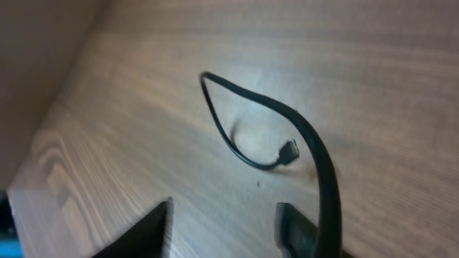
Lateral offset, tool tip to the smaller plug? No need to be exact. Right 0.06 m.
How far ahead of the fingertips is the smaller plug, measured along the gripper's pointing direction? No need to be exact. About 0.13 m.
